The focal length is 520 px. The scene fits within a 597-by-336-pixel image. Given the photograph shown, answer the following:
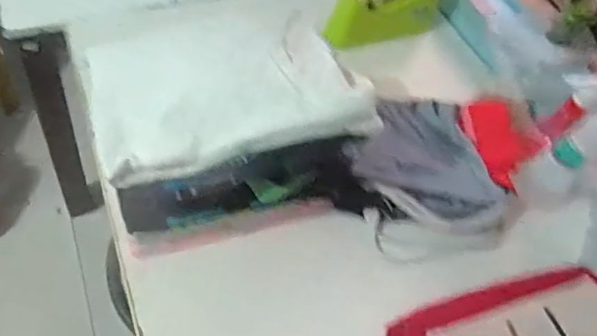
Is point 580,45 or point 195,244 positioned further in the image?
point 580,45

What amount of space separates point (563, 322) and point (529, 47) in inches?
15.84

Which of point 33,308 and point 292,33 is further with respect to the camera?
point 33,308

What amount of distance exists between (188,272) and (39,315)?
0.828 m

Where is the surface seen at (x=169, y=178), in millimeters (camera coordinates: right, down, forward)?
(-135, 10, 520)

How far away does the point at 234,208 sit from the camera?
2.084 feet

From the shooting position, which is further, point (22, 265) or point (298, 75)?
point (22, 265)

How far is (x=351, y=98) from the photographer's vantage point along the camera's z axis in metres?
0.540

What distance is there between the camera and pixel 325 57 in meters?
0.559

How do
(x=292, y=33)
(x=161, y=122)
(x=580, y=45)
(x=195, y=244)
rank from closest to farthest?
(x=161, y=122) < (x=292, y=33) < (x=195, y=244) < (x=580, y=45)

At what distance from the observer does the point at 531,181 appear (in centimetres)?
80.5

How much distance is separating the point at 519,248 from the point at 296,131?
1.437 ft

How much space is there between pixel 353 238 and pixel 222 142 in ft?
0.871

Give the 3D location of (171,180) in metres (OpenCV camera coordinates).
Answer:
(-0.133, 0.013, 0.525)

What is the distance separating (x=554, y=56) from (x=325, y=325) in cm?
53.2

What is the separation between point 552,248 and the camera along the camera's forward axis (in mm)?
828

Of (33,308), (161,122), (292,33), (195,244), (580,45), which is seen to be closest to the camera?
(161,122)

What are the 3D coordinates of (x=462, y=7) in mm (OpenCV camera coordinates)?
(292, -298, 996)

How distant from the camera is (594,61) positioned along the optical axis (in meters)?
0.837

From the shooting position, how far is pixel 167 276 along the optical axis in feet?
2.137

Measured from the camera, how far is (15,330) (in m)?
1.224

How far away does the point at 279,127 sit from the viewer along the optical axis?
0.537 m

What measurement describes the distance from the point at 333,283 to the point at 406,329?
111 millimetres
